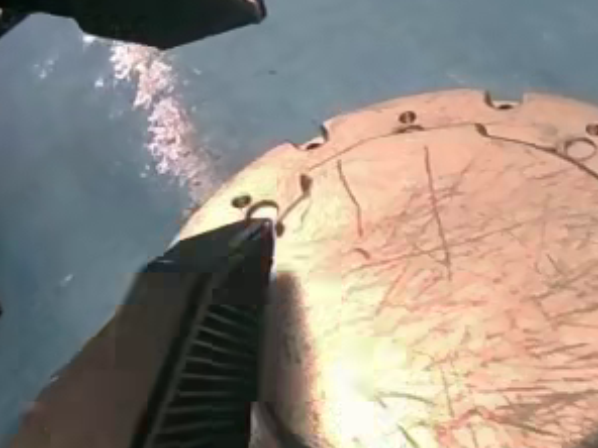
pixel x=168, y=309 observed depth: 3 in.
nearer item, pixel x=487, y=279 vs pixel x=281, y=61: Pixel x=487, y=279.
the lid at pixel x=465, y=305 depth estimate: 4 in.
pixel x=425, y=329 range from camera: 4 in.
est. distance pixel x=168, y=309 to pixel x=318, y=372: 1 in.
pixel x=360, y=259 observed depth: 4 in.
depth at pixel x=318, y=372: 4 in.
